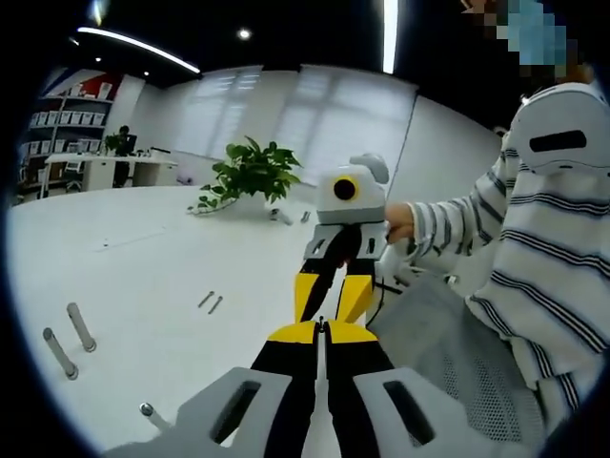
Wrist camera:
> What distance separates the point at [314, 117] from the camera?
Roughly 2.40 m.
> Has the point at [295, 98] got more than 5 m of space between it and the camera?
No
> camera to the point at [464, 328] distance pls
Somewhere near 0.21 m.
> As seen in the photo, which lies farther from the camera: the point at [328, 145] or the point at [172, 107]?
The point at [172, 107].
> Are the camera and the point at [254, 321] separated by more than 0.6 m?
No
> How far off is the point at [305, 95] from whoever took this picture?
About 2.38 m.
